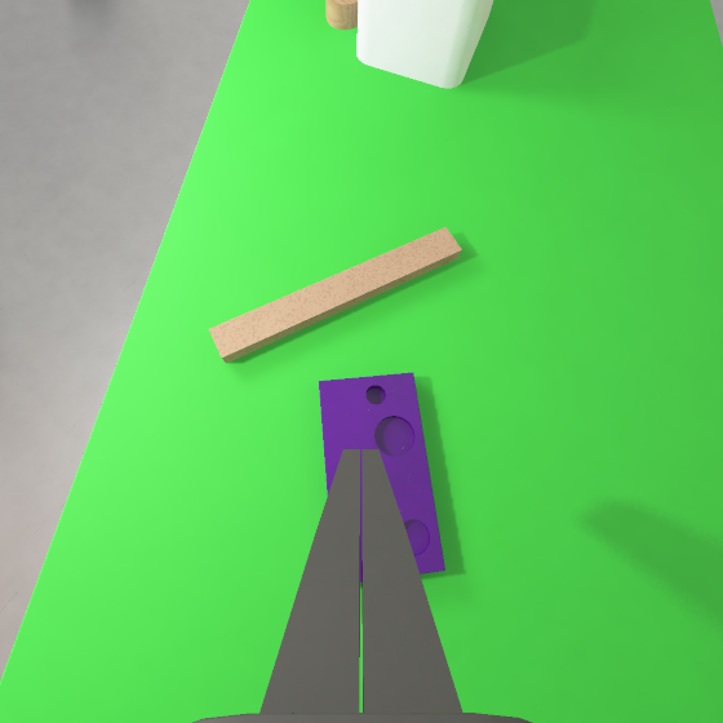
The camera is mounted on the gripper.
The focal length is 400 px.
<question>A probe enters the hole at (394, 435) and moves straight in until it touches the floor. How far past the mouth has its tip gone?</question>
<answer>about 5 mm</answer>
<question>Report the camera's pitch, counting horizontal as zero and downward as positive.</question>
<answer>about 70°</answer>
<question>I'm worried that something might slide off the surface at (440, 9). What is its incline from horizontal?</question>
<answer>about 90°</answer>
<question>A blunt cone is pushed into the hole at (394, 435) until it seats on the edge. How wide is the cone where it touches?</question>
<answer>about 27 mm</answer>
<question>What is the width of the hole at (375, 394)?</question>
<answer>about 14 mm</answer>
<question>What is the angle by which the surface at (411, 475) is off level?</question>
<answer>about 0°</answer>
